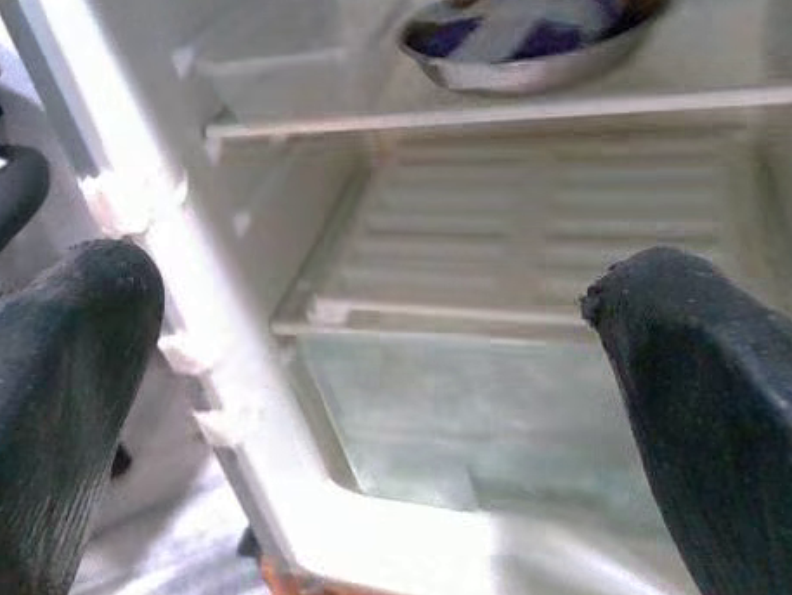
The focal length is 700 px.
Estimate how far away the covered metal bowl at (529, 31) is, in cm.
43.6
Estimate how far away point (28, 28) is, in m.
0.363
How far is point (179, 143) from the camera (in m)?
0.451
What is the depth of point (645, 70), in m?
0.391
